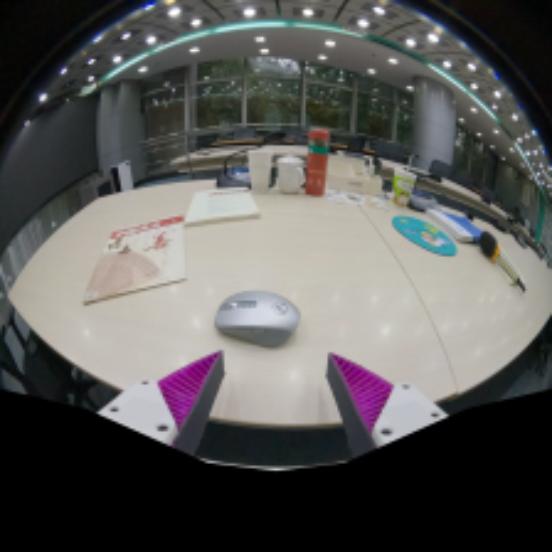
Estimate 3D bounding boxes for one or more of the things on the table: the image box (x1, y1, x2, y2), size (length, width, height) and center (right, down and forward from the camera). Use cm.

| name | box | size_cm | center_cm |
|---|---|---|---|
| silver computer mouse | [214, 291, 301, 347] | [9.2, 5.5, 3.2] | [-2.2, 5.0, 24.5] |

